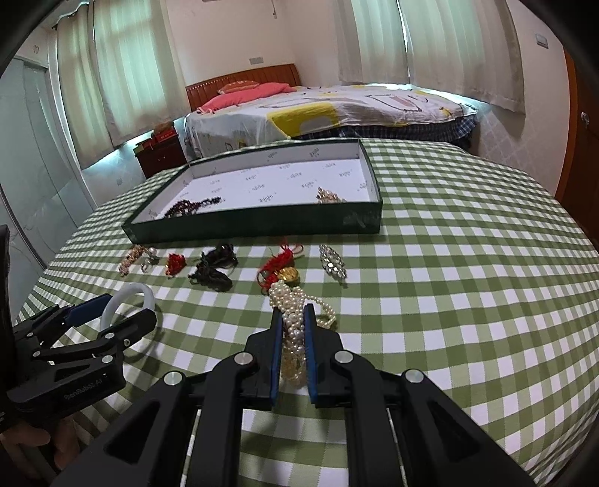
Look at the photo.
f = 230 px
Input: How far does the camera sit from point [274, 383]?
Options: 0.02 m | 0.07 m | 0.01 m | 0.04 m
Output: 0.07 m
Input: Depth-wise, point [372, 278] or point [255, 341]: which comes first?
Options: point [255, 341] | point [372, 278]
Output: point [255, 341]
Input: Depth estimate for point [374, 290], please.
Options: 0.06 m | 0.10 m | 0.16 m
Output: 0.16 m
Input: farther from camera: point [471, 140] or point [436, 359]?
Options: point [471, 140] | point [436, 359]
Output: point [471, 140]
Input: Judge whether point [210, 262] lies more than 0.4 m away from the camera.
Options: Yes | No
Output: No
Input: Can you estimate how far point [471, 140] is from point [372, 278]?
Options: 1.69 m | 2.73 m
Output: 1.69 m
